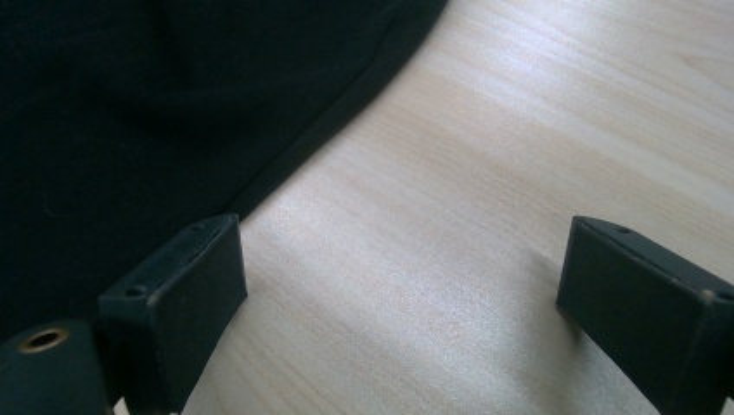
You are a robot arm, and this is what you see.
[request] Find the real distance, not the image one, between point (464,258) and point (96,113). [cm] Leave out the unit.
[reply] 12.5
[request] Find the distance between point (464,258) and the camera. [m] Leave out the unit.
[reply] 0.114
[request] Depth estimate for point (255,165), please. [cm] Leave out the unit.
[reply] 12.7
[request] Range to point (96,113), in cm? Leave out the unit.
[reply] 11.9
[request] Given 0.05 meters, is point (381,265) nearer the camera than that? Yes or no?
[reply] No
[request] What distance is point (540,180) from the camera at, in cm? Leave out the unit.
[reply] 12.5
